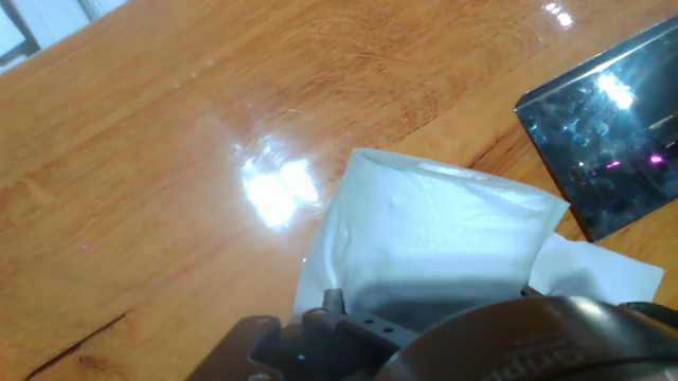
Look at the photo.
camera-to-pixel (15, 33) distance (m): 0.294
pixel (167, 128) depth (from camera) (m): 0.295
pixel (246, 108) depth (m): 0.298
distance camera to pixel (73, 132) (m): 0.292
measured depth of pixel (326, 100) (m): 0.300
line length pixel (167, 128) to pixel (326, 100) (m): 0.099
